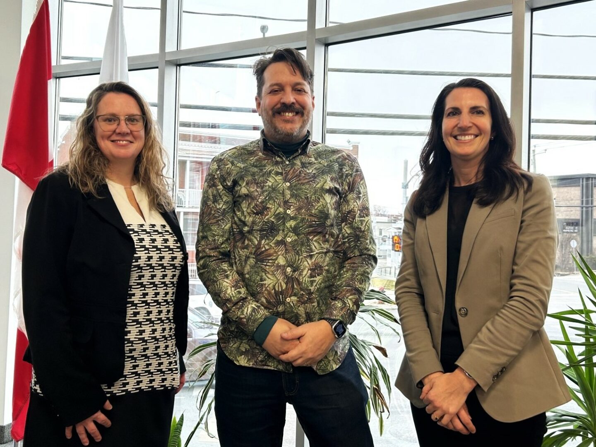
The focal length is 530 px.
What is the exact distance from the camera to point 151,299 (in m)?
1.71

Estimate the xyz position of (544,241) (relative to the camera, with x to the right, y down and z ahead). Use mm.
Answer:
(719, 53, 1552)

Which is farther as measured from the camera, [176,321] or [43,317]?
[176,321]

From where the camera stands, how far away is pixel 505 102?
103 inches

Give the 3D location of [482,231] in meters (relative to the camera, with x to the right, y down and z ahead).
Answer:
(0.56, 0.02, 1.60)

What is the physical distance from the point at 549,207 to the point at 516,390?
54cm

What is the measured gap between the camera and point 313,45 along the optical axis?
10.2 ft

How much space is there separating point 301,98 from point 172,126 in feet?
6.52

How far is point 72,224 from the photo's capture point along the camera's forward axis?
1.62 metres

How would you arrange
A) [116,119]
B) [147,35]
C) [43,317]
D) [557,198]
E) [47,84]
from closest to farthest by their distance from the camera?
[43,317] → [116,119] → [557,198] → [47,84] → [147,35]

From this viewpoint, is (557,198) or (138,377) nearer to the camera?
(138,377)

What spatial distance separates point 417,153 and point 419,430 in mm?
1689

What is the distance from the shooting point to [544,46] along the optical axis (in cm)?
261

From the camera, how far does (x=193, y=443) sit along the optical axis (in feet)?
11.3

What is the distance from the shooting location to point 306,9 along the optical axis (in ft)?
10.5

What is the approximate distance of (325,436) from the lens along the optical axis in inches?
70.8

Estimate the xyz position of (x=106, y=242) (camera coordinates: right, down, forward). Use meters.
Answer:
(-0.60, 0.06, 1.63)

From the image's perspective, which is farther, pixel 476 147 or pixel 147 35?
pixel 147 35

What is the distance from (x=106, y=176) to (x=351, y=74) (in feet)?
5.86

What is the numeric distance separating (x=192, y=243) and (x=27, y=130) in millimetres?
1217

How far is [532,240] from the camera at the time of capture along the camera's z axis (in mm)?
1556

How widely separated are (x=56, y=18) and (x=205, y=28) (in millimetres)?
1308

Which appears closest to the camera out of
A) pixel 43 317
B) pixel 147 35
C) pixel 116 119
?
pixel 43 317
